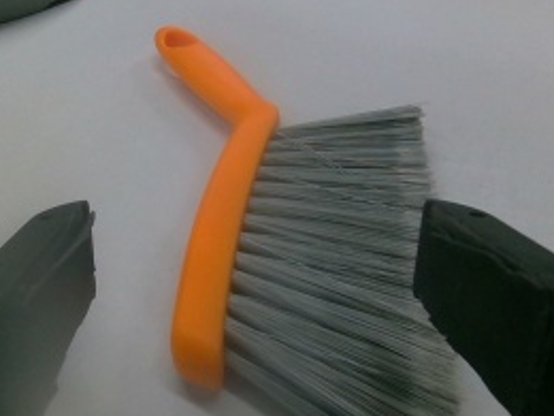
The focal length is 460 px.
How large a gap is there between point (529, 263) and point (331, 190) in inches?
3.94

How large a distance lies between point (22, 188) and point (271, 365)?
0.415ft

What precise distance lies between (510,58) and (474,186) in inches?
4.25

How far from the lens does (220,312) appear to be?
0.421 ft

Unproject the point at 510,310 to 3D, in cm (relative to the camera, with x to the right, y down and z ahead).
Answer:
(3.5, 1.6, 7.7)

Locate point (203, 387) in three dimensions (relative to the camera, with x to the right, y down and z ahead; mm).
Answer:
(-21, 49, 127)

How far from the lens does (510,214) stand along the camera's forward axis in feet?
0.59

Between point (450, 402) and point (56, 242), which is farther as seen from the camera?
point (450, 402)

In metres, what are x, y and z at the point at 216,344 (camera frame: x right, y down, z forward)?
(-0.016, 0.036, 0.123)

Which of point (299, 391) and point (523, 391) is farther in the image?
point (299, 391)

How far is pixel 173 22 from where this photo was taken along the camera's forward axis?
29.0 cm

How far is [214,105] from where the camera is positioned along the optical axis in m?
0.22

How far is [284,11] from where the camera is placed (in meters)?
0.30

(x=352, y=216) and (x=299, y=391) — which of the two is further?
(x=352, y=216)

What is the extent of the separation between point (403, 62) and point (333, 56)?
0.04 m

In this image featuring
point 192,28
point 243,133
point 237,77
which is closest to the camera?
point 243,133

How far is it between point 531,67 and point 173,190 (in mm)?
195

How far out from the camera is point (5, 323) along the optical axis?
0.195 feet

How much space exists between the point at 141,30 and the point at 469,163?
0.20m

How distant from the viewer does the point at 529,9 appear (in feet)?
0.98

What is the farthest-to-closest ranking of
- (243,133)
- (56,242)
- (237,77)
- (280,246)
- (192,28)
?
(192,28), (237,77), (243,133), (280,246), (56,242)

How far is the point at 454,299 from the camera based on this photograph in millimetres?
88

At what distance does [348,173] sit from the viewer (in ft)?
0.59
